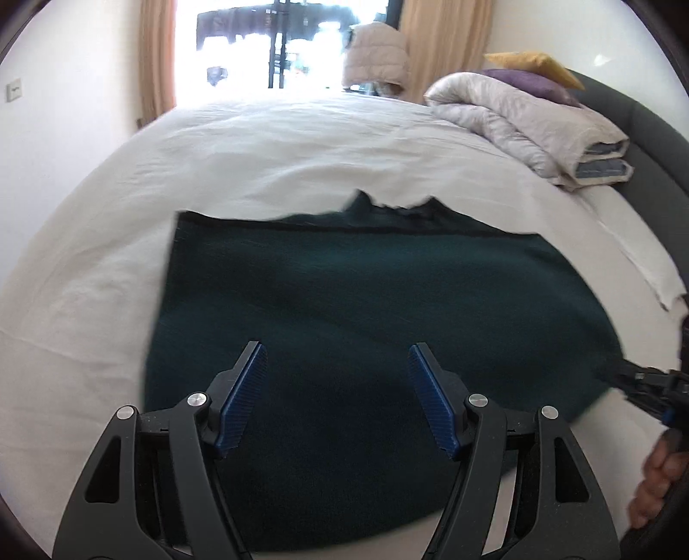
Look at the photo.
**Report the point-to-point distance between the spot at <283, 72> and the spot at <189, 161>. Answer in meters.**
Approximately 2.069 meters.

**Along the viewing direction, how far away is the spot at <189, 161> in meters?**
Close to 0.355 meters.

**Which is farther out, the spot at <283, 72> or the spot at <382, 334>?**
Probably the spot at <283, 72>.

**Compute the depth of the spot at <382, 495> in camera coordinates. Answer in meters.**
Roughly 0.107 meters.

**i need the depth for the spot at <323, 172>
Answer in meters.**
0.364 meters, roughly.

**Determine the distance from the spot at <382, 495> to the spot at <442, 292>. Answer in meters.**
Best guess: 0.164 meters.

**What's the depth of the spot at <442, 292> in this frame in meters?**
The depth is 0.215 meters.

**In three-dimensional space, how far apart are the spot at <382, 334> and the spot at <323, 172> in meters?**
It comes to 0.271 meters.

